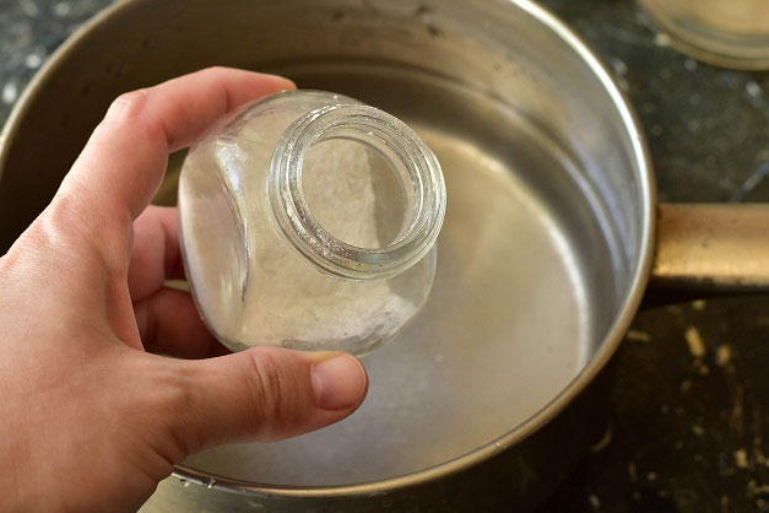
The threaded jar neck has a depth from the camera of 0.382 m.
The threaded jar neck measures 0.048 m across.
